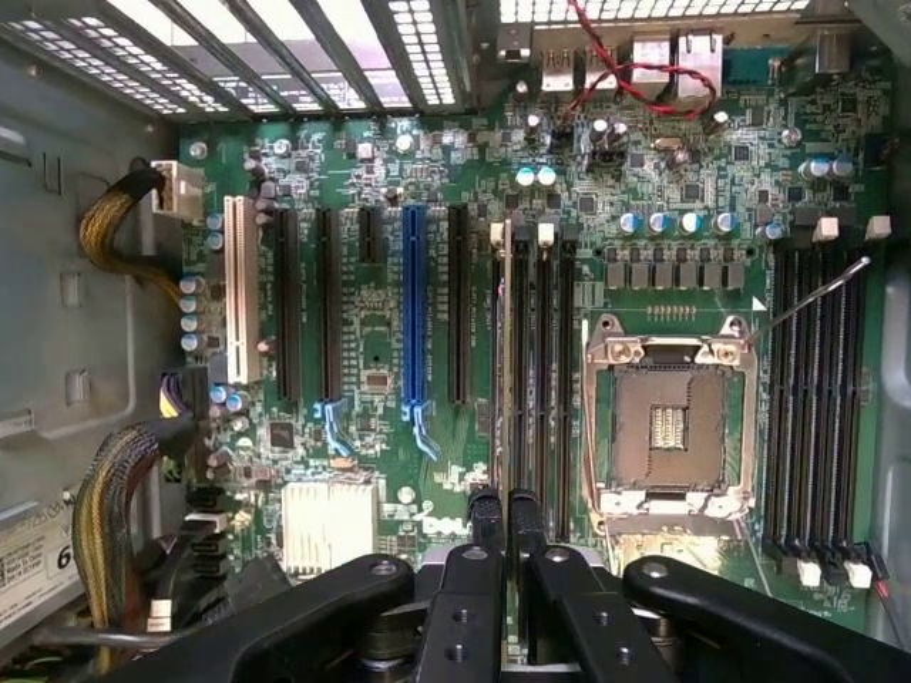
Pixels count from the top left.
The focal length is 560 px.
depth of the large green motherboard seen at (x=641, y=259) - 25.1 cm.
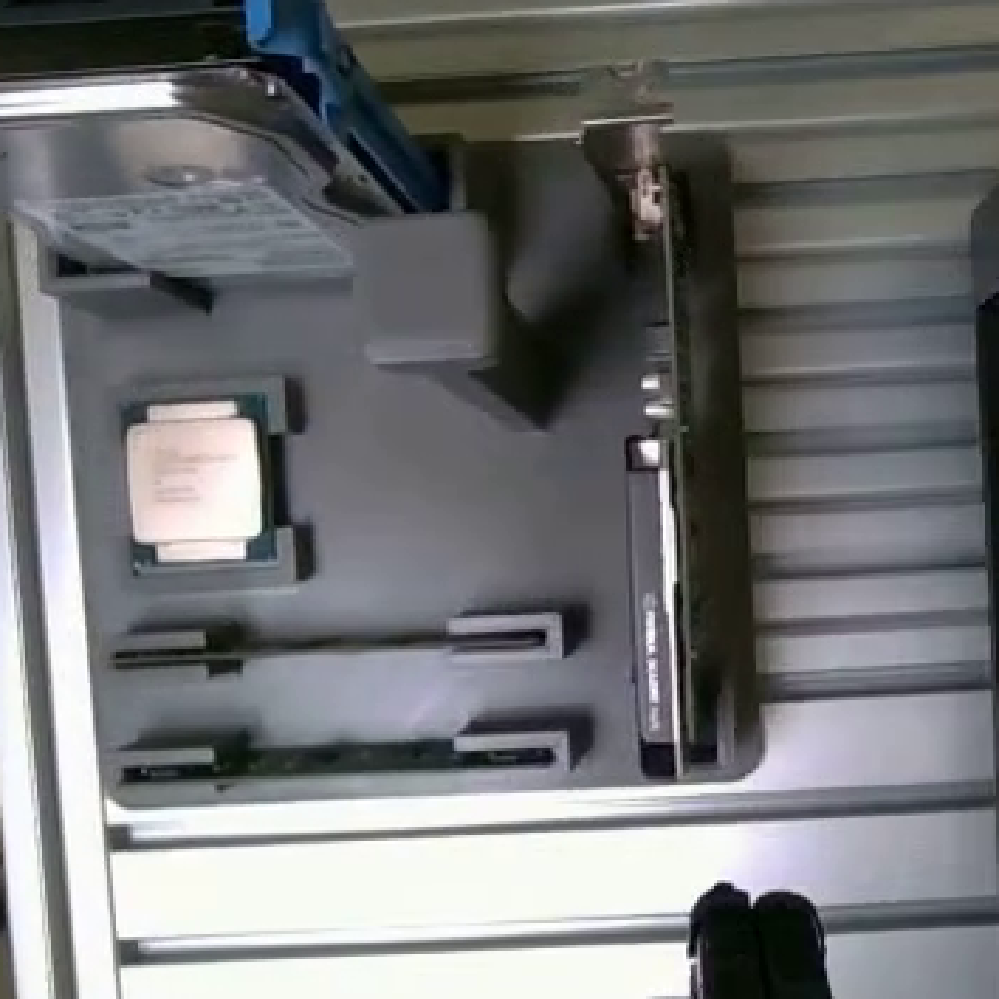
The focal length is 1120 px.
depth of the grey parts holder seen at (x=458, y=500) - 35.4 cm.
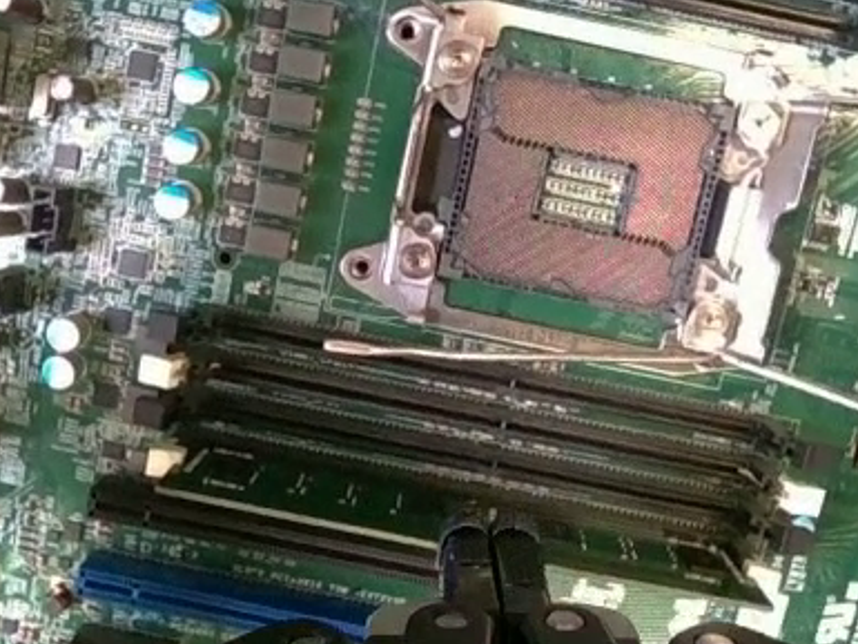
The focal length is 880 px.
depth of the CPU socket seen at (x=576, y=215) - 20.5 cm.
